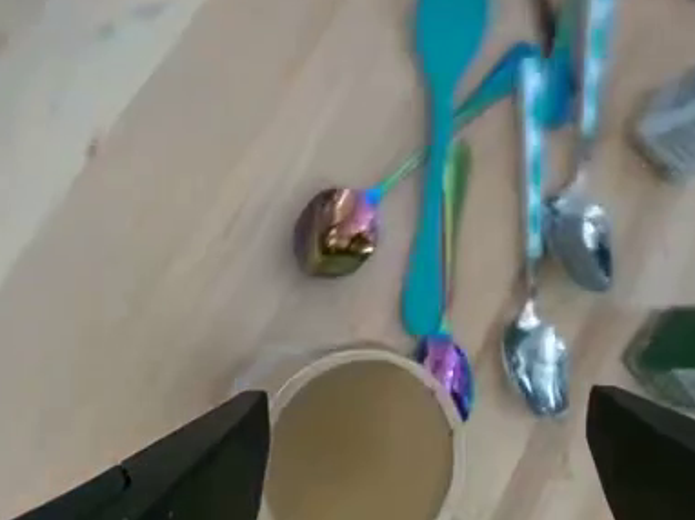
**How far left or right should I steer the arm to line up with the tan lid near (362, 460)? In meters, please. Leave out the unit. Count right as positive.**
-0.012

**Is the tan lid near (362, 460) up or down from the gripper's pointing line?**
down

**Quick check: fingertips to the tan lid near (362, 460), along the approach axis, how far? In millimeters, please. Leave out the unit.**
24

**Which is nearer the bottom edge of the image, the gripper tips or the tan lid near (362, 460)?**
the tan lid near (362, 460)

